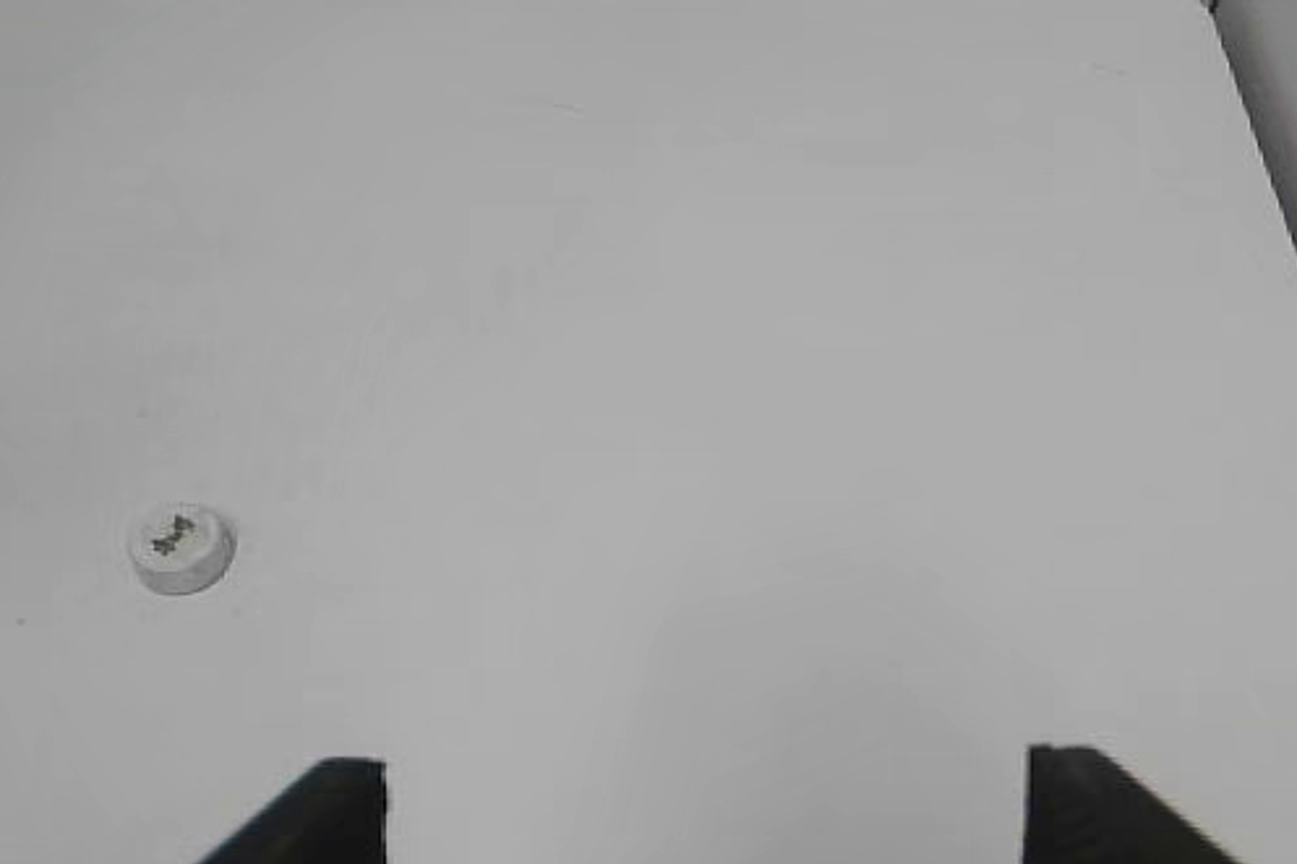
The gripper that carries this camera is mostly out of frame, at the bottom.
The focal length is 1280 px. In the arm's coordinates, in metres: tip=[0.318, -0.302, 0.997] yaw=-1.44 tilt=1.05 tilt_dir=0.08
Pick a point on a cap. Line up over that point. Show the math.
Cap: pixel (186, 546)
Spot straight below the gripper: below the picture
Error right in the picture ≈ -0.145 m
Error up in the picture ≈ 0.205 m
Picture right, in the arm's axes = (cos(yaw), sin(yaw)) = (cos(-1.44), sin(-1.44)) = (0.130, -0.991)
Picture up, in the arm's axes = (-sin(yaw), cos(yaw)) = (0.991, 0.130)
Move = error right × picture right + error up × picture up = -0.145 × (0.130, -0.991) + 0.205 × (0.991, 0.130) = (0.184, 0.170) m
Goal = tip + move = (0.318, -0.302) + (0.184, 0.170) = (0.502, -0.132) m
Distance to move = √(0.184² + 0.170²) = 0.251 m
Lined up before the move (within 0.02 m)? 0.251 ≥ 0.02, so no
